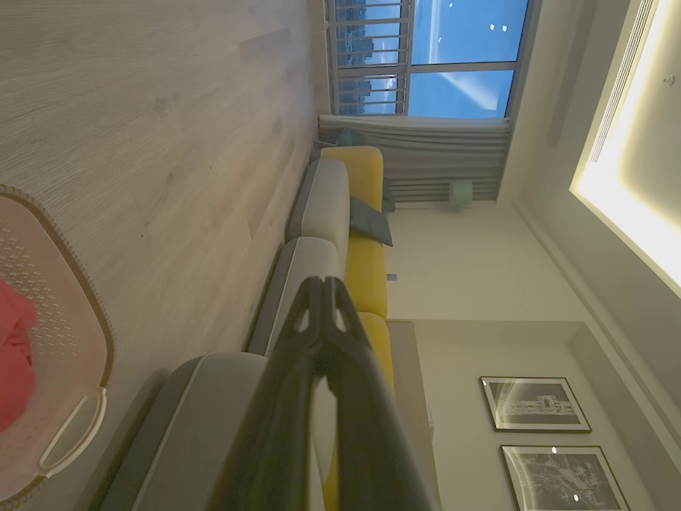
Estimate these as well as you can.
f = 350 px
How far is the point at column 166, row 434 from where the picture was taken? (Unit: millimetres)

654 mm

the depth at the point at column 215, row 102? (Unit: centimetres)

114.8 cm

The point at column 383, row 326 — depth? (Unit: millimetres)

2302 mm

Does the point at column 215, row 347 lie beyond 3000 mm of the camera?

no

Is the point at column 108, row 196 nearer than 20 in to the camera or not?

no

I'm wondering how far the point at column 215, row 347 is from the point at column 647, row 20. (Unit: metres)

3.894 m

